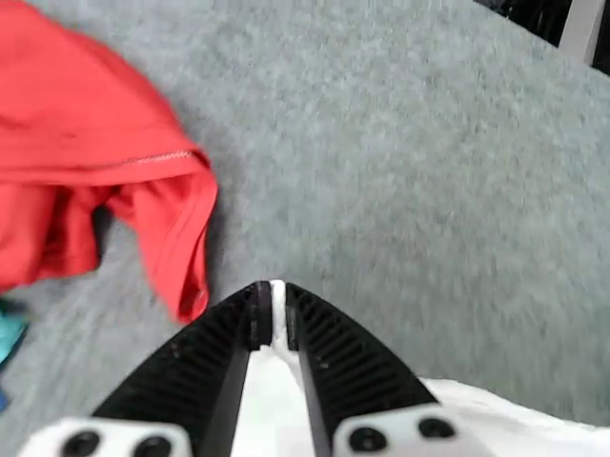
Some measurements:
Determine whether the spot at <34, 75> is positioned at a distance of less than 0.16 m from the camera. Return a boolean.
False
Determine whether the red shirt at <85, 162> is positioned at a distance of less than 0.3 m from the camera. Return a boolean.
True
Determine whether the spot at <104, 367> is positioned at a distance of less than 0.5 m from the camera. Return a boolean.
True
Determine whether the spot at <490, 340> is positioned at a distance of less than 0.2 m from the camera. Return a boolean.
False
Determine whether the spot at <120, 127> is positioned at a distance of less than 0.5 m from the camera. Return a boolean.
True
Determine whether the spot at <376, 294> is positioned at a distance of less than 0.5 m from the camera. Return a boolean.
True
